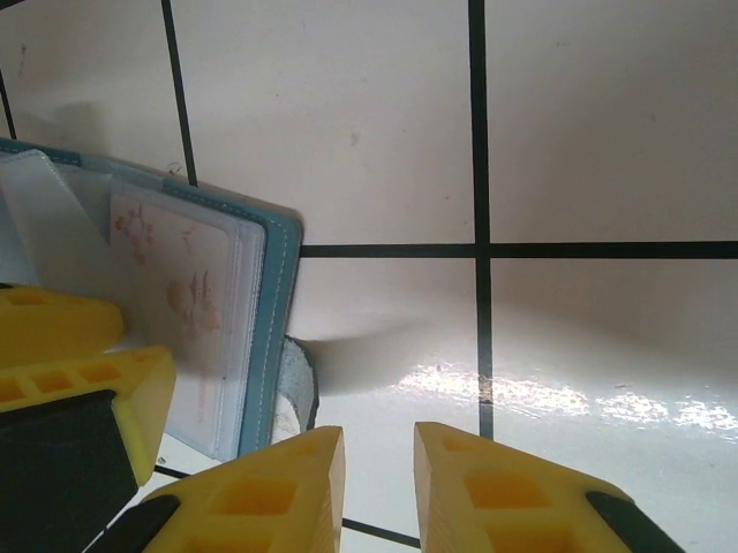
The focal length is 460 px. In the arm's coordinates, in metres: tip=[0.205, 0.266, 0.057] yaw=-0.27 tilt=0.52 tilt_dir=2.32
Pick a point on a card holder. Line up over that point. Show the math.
Card holder: pixel (280, 323)
Going straight down, the gripper lands at: (446, 369)
Gap right in the image ~ -0.055 m
Gap up in the image ~ 0.010 m
Image right, in the arm's axes = (cos(yaw), sin(yaw)) = (cos(-0.27), sin(-0.27)) = (0.964, -0.267)
Image up, in the arm's axes = (-sin(yaw), cos(yaw)) = (0.267, 0.964)
Move = gap right * image right + gap up * image up = -0.055 * (0.964, -0.267) + 0.010 * (0.267, 0.964) = (-0.050, 0.024) m
Goal = tip + move = (0.205, 0.266) + (-0.050, 0.024) = (0.155, 0.290) m
Distance to move = sqrt((-0.050)**2 + 0.024**2) = 0.055 m
Lined up before moving (within 0.02 m)? 0.055 >= 0.02, so no
